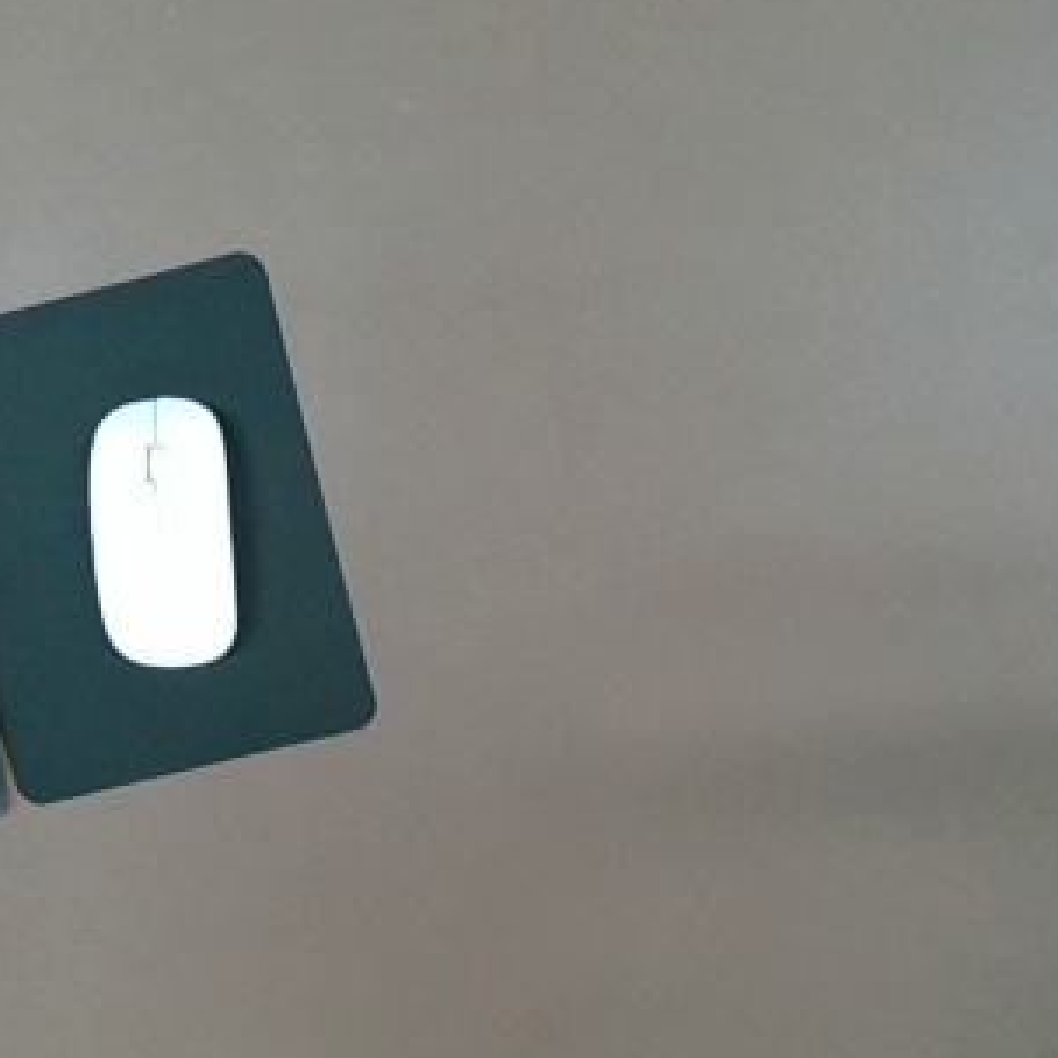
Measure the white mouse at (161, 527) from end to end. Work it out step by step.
Real span ≈ 11.2 cm
Endpoints: (152, 399), (171, 667)
Apparent span = √((171 − 152)² + (667 − 399)²) = 269 px
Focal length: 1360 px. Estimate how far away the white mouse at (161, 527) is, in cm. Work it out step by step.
Depth = focal length × real span / apparent span = 1360 × 11.2 / 269 = 56.6 cm
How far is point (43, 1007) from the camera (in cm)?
61.0
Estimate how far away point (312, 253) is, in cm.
56.6
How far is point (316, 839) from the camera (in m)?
0.60
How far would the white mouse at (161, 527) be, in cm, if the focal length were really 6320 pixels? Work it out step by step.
Depth = focal length × real span / apparent span = 6320 × 11.2 / 269 = 263.1 cm
